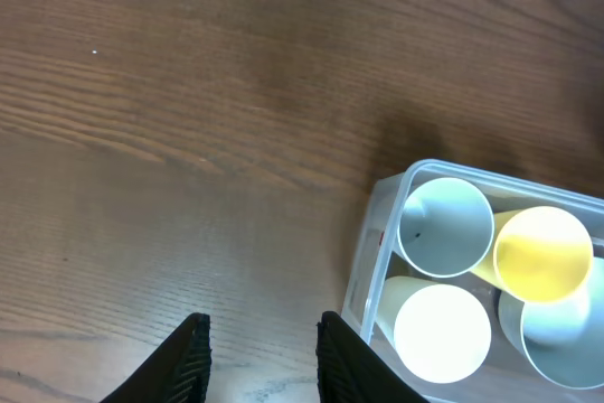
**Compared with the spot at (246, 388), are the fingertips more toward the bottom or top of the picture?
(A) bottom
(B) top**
(B)

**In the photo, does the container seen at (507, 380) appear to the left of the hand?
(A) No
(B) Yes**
(A)

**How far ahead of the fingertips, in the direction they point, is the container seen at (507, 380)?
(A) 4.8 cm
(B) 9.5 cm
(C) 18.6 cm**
(C)

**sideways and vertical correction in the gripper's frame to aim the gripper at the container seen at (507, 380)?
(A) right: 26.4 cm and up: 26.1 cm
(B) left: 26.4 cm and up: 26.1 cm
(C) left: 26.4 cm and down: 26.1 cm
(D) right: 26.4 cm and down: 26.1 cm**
(D)

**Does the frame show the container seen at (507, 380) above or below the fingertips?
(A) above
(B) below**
(B)

